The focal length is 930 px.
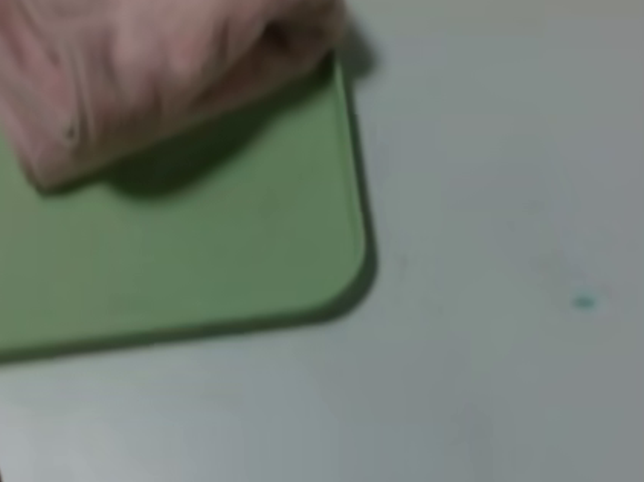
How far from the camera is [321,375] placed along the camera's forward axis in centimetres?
40.0

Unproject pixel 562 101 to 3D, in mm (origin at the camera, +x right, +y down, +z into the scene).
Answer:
(119, -69, 460)

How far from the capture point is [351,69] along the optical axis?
47.4 cm

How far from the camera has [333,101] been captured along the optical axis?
1.518 ft

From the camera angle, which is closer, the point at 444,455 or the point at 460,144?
the point at 444,455

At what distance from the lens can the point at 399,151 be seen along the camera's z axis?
1.477ft

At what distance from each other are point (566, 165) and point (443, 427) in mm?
144

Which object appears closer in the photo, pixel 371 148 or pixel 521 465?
pixel 521 465

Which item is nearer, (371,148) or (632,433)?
(632,433)

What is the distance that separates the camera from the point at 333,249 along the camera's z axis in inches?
16.74

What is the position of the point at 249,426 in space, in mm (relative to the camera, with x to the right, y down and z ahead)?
(-31, 78, 391)

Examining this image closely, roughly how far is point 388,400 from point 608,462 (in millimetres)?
94

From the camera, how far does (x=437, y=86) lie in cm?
46.7

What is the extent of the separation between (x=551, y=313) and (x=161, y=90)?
0.652ft

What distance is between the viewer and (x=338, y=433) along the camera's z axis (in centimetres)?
38.8

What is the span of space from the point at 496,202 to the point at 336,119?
0.088 metres

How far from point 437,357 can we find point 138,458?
13.4cm

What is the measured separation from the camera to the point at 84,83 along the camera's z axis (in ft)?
1.333

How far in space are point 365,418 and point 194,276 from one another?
0.101 m

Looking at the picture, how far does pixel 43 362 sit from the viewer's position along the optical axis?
40.8 centimetres

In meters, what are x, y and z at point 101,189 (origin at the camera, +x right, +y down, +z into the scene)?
(-0.104, -0.024, 0.445)
